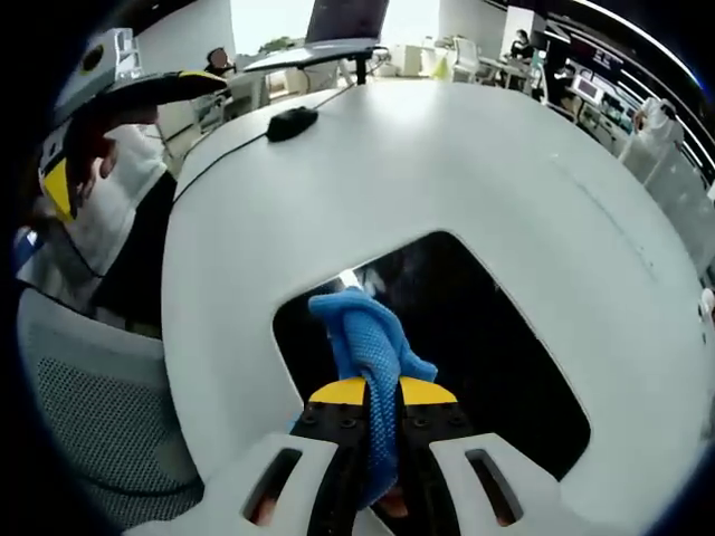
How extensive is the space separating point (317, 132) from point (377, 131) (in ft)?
0.292

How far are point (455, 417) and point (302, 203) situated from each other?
21.2cm

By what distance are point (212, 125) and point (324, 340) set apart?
238.3 centimetres

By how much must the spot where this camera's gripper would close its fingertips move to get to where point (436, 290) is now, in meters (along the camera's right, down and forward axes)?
(0.034, -0.044, 0.034)

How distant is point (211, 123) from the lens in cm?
143.1

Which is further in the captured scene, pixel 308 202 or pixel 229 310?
pixel 308 202

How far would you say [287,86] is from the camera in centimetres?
264.2

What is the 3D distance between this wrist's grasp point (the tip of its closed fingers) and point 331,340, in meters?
0.039

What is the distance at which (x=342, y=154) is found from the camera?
262 millimetres

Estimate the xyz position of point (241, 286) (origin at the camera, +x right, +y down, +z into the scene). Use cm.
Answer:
(-10.4, 1.0, 16.9)

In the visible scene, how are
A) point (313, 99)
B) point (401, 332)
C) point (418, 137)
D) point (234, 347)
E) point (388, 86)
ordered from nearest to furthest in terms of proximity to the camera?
point (401, 332)
point (234, 347)
point (418, 137)
point (313, 99)
point (388, 86)

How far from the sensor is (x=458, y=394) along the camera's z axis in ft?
0.407

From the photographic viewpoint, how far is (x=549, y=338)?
0.467ft

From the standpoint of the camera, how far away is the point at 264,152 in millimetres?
280

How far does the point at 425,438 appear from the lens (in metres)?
0.060

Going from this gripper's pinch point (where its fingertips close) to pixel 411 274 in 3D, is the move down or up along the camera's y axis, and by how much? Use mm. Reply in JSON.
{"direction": "up", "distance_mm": 55}

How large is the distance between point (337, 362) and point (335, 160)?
0.227 metres

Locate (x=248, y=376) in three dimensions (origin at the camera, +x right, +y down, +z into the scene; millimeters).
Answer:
(-83, 69, 133)

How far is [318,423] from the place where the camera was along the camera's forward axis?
67 mm

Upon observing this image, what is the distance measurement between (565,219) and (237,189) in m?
0.402

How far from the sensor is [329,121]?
1.072ft

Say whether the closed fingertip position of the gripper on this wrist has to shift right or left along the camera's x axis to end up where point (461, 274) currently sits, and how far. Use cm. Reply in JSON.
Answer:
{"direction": "right", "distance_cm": 5.6}

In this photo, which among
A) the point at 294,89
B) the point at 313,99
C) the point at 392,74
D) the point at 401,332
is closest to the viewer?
the point at 401,332

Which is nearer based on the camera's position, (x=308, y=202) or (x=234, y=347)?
(x=234, y=347)

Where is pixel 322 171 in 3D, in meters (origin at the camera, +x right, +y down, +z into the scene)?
(-0.056, -0.116, 0.244)

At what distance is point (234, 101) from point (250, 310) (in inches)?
101.91
